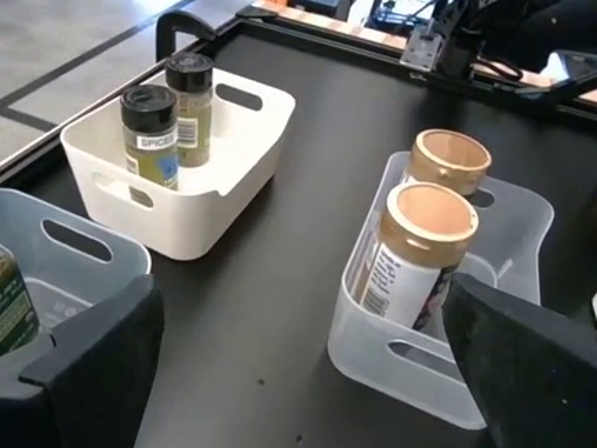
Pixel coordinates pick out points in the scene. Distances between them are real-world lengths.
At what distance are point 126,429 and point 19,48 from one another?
10.138ft

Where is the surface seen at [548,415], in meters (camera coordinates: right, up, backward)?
(0.041, -0.032, -0.076)

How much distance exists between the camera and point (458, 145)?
1.213 feet

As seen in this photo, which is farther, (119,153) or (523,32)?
(523,32)

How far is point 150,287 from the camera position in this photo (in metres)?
0.093

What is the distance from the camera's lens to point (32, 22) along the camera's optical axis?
2.760 metres

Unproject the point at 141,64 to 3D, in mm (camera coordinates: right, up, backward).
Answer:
(-932, 947, -2554)

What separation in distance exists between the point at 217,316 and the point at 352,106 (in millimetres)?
409

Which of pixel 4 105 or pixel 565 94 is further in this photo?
pixel 4 105

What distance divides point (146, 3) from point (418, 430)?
144.24 inches

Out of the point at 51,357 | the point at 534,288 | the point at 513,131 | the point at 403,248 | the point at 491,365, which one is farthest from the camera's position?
the point at 513,131

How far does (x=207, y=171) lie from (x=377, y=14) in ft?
9.532

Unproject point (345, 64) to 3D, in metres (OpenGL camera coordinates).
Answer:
(0.077, 0.269, -0.754)

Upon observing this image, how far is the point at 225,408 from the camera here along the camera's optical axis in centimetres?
29.7

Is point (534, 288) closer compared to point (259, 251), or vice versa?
point (534, 288)

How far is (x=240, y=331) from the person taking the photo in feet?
1.127

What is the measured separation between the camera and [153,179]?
38.4cm

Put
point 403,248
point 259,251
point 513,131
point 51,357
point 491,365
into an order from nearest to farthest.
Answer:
point 51,357
point 491,365
point 403,248
point 259,251
point 513,131

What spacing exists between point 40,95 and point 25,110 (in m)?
0.163

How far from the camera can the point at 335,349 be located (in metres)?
0.323

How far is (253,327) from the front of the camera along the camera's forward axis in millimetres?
349

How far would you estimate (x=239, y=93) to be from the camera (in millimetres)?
640

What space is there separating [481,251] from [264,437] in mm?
273
